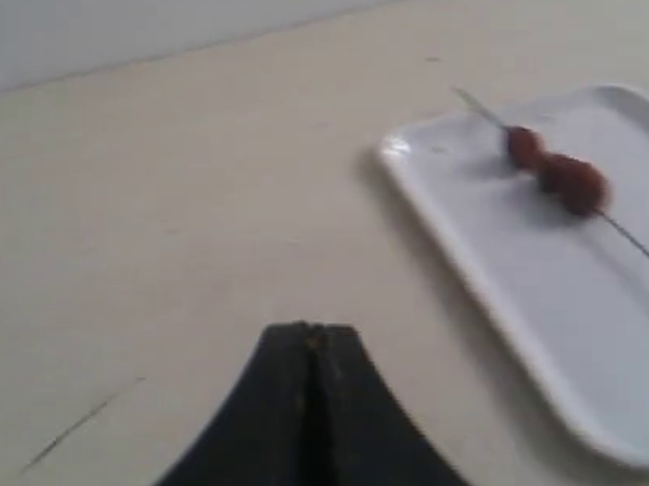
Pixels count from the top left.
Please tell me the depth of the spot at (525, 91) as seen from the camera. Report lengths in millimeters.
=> Approx. 565 mm.
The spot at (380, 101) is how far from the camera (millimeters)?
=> Approx. 570 mm.
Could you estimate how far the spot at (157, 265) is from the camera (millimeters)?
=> Approx. 449 mm.
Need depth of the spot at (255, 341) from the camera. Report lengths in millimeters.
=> Approx. 400 mm.
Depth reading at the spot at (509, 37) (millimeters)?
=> Approx. 630 mm.
